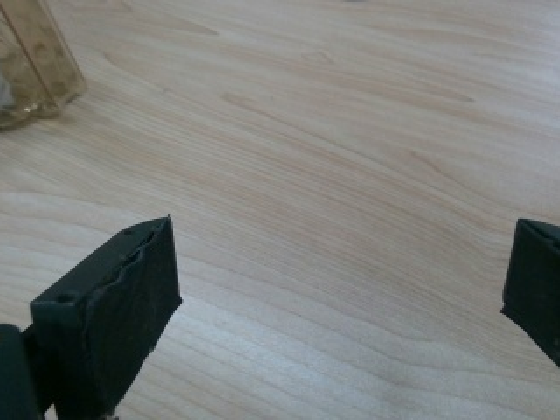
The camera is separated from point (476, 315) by 15.7 centimeters.
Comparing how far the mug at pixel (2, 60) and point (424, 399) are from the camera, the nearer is point (424, 399).
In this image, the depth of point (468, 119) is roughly 21.7 centimeters.
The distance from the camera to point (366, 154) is 20.6 centimeters.
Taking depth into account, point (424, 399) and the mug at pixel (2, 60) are 24.2 centimeters apart.
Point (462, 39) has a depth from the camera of 25.9 centimeters.
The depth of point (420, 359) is 14.9 centimeters.
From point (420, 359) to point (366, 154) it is 10.7 centimeters.
